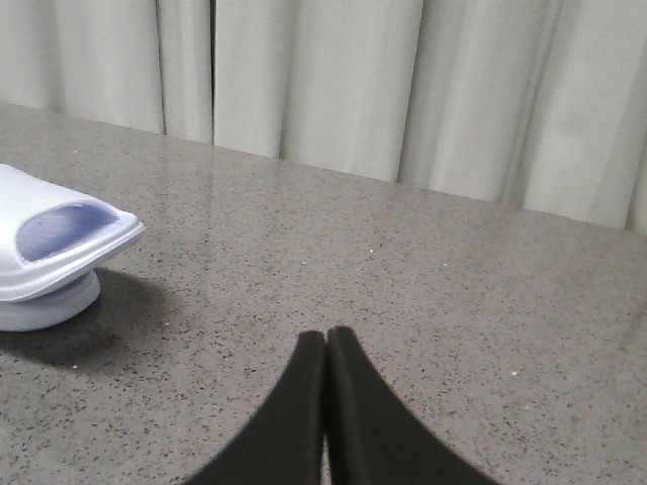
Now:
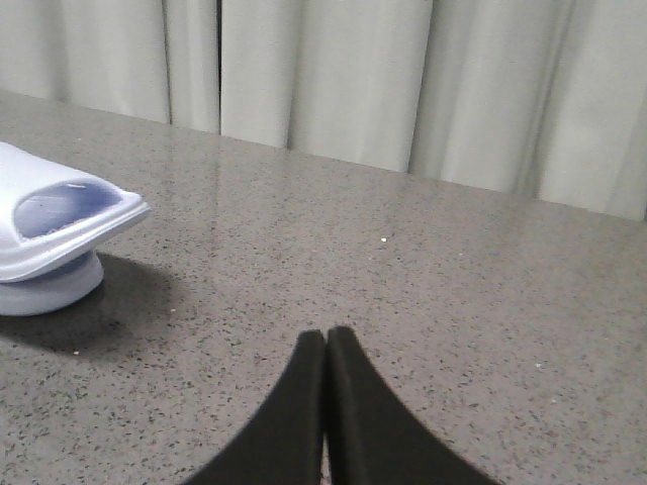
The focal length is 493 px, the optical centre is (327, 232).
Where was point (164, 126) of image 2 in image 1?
[158, 137]
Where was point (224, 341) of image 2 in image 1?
[216, 353]
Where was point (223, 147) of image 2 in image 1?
[216, 157]
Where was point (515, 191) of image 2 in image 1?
[500, 199]
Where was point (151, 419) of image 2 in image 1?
[146, 430]
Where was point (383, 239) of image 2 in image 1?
[371, 251]
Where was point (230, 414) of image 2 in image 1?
[222, 425]
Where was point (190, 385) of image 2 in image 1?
[183, 397]
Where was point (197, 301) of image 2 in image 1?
[191, 314]
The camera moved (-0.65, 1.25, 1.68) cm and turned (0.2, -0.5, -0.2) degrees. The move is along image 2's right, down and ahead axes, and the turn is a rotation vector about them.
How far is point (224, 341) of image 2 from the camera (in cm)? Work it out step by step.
Same point in image 1: (216, 353)
Lens distortion: small
With the camera's turn undone = (216, 353) rotated by (-0.2, 0.5, 0.2) degrees = (220, 354)
Parallax in y = 354 - 341 = 13 px
Pixels from centre = 354 - 232 = 122 px
Depth = (focal length * move down - pixels from centre * move ahead) / parallax = (493 * 1.25 - 122 * 1.68) / 13 = (616.25 - 204.96) / 13 = 411.29 / 13 = 31.6 cm
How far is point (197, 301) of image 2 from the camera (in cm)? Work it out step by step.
Same point in image 1: (191, 314)
Lens distortion: small
With the camera's turn undone = (191, 314) rotated by (-0.2, 0.5, 0.2) degrees = (195, 315)
Parallax in y = 315 - 301 = 14 px
Pixels from centre = 315 - 232 = 83 px
Depth = (focal length * move down - pixels from centre * move ahead) / parallax = (493 * 1.25 - 83 * 1.68) / 14 = (616.25 - 139.44) / 14 = 476.81 / 14 = 34.1 cm
